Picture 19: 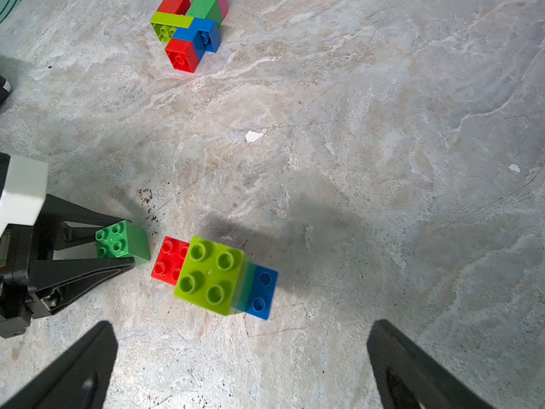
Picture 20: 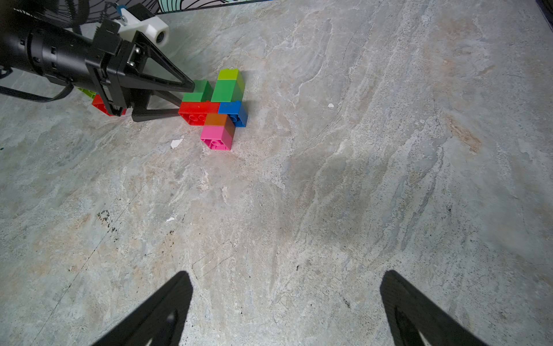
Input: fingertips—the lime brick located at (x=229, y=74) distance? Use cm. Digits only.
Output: 29.7
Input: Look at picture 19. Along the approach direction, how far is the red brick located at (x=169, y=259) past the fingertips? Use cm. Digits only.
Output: 10.0
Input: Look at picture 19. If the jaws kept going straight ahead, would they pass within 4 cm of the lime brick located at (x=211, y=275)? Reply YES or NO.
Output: YES
